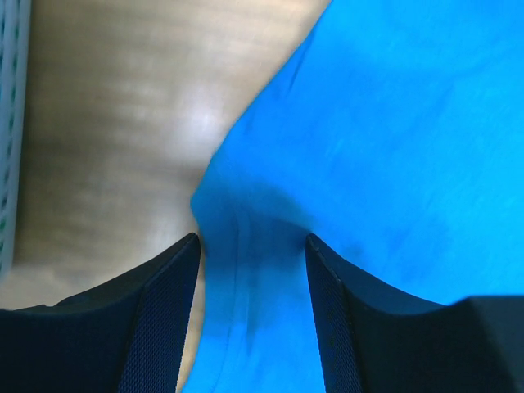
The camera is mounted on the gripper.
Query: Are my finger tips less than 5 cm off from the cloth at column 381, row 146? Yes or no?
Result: No.
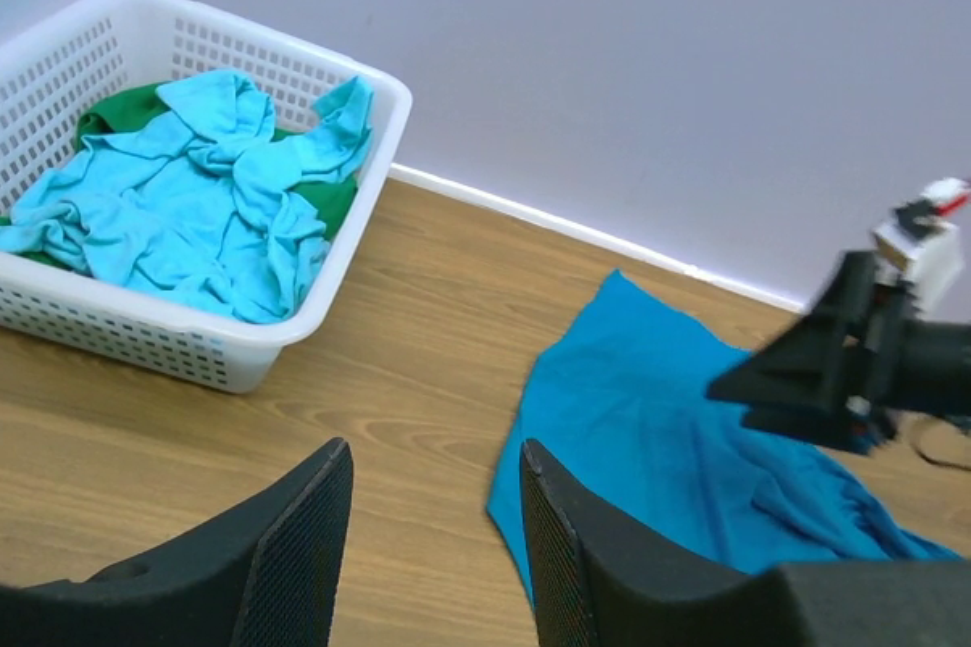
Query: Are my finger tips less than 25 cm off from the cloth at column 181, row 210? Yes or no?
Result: No.
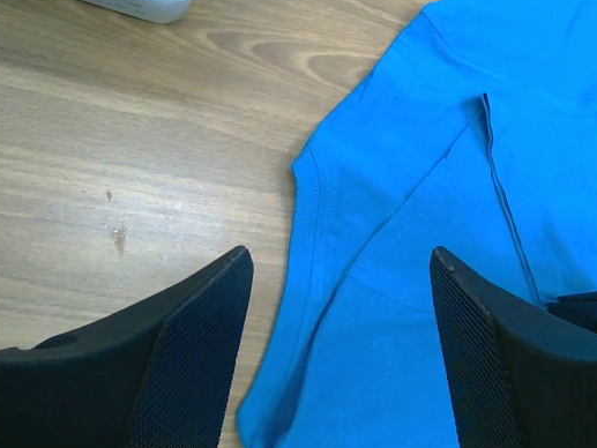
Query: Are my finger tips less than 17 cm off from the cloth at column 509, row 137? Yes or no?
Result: No.
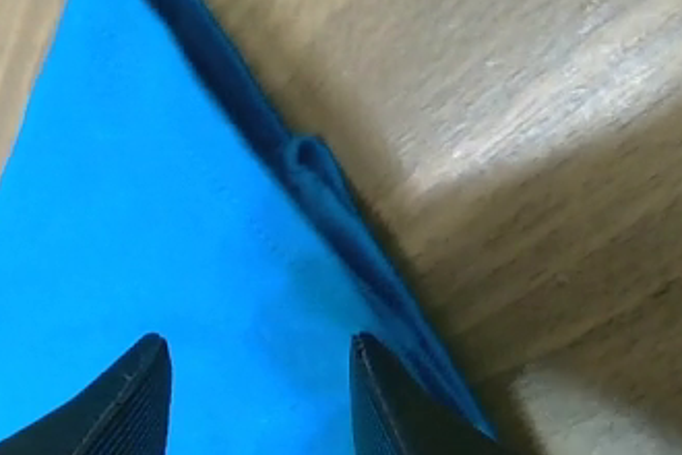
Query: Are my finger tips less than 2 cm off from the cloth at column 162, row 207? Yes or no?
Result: No.
